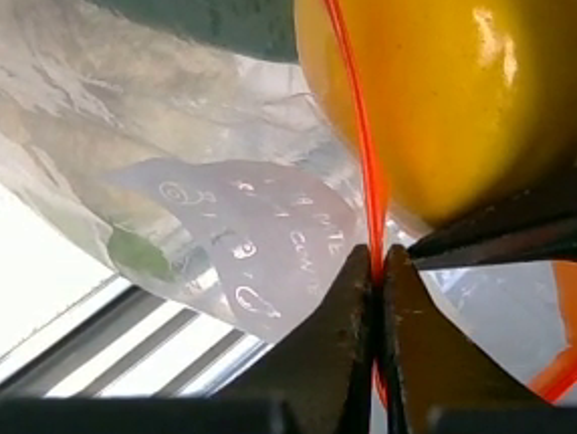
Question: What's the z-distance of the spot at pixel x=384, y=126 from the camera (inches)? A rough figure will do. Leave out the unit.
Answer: 5

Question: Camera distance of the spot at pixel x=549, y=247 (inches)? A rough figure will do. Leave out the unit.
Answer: 5

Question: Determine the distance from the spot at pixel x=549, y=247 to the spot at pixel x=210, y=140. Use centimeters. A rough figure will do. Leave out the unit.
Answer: 25

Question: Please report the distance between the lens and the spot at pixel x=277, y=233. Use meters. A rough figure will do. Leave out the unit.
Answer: 0.40

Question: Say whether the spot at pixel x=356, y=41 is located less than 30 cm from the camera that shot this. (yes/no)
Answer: yes

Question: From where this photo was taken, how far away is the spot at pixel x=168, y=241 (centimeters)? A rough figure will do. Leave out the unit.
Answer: 37

